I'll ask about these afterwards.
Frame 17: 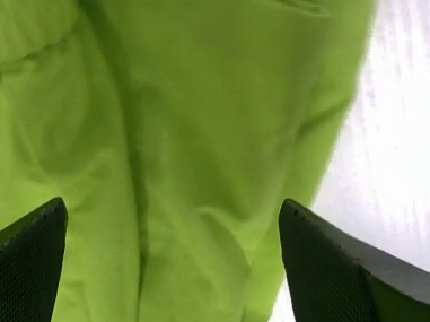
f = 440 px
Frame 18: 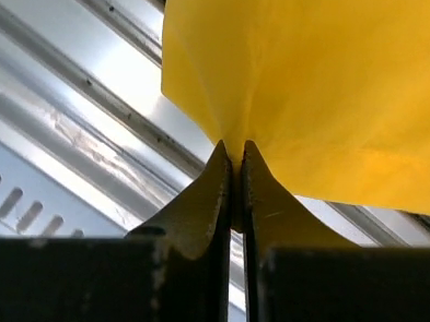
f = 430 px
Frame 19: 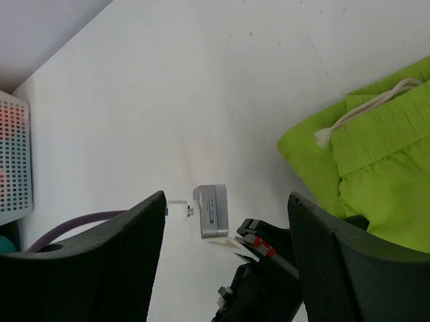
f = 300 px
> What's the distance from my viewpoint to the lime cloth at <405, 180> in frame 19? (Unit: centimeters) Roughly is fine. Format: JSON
{"value_cm": 29}
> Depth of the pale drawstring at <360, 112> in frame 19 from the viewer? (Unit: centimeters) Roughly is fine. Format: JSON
{"value_cm": 32}
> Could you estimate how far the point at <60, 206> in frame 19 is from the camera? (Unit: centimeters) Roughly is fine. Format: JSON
{"value_cm": 67}
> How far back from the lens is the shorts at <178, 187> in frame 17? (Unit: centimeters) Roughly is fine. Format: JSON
{"value_cm": 20}
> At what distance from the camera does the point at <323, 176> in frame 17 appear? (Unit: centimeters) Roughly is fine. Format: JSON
{"value_cm": 20}
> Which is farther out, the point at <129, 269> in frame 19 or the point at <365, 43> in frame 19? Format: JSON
{"value": "point at <365, 43> in frame 19"}
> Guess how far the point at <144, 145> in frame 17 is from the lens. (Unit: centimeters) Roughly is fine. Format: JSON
{"value_cm": 19}
